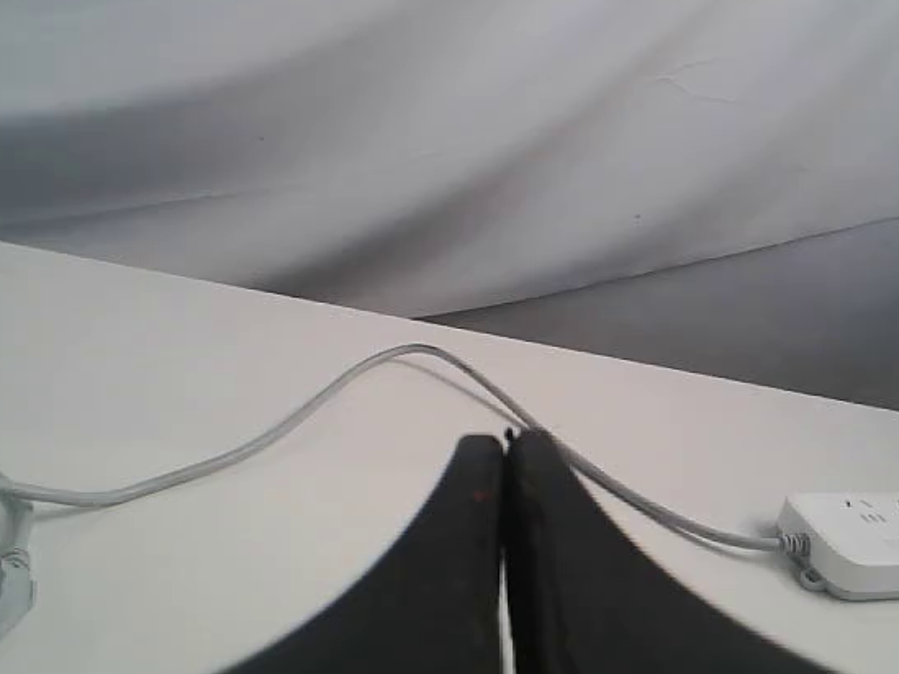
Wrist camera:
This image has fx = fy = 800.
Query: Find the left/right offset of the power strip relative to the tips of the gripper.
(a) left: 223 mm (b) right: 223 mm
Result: (b) right: 223 mm
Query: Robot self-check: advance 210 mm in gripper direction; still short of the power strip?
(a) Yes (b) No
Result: (a) Yes
